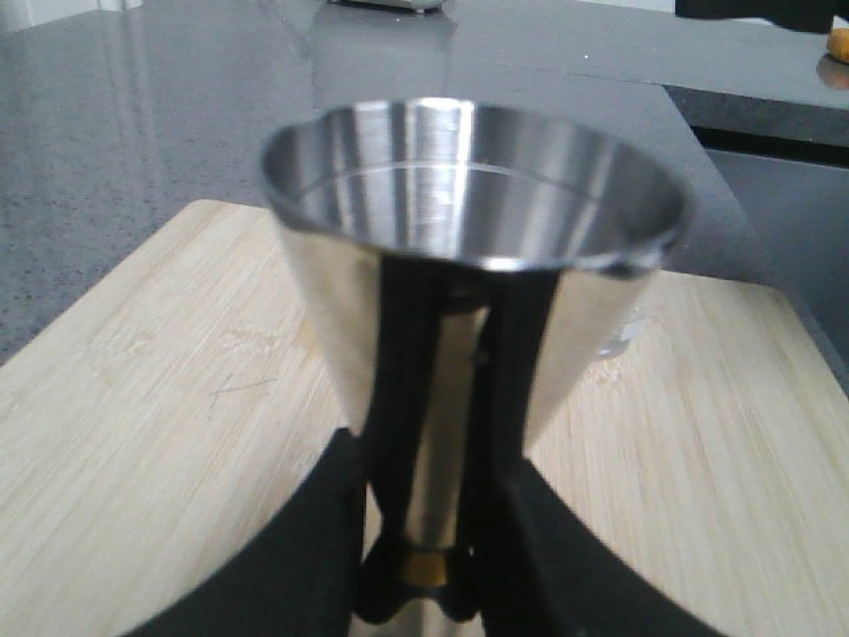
Q: For alignment with the jigger, what lateral step should the arm take? Use a full sentence.
A: Relative to the jaws, the side-to-side position of the jigger is 0.6cm right.
Q: Measure how far the jigger sits above or below the gripper's centerline in the wrist view. Use a full sentence.
A: Measured in the wrist cam image, the jigger's vertical distance from the end effector's aim line is 4.7cm up.
Q: Depth to the jigger, please. Tell me briefly.
A: The range from the camera to the jigger is 8.8cm.
